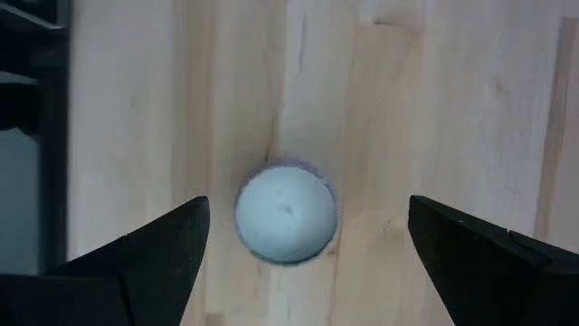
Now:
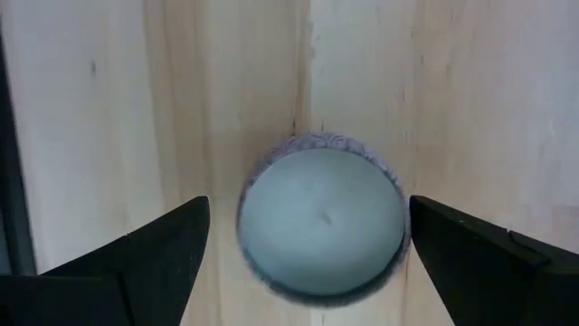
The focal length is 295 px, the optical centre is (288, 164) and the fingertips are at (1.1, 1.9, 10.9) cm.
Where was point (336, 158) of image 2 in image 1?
[297, 174]
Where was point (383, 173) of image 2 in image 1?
[325, 185]
